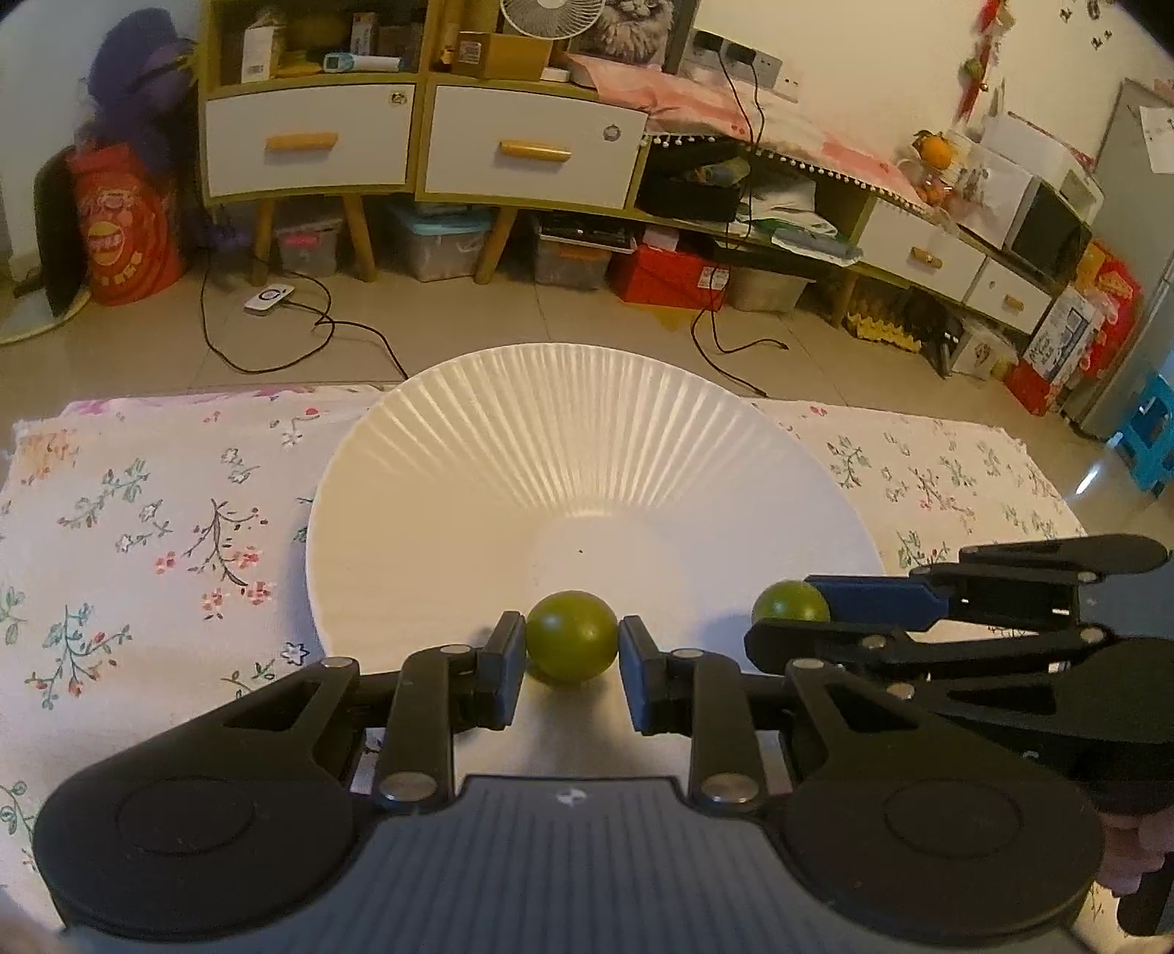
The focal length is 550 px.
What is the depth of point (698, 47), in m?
0.85
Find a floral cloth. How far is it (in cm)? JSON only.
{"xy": [152, 525], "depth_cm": 18.0}
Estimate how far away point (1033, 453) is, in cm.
116.0
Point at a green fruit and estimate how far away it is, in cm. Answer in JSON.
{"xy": [572, 634], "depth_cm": 15.2}
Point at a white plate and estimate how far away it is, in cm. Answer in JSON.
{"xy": [515, 475], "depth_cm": 22.4}
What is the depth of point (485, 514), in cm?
21.0
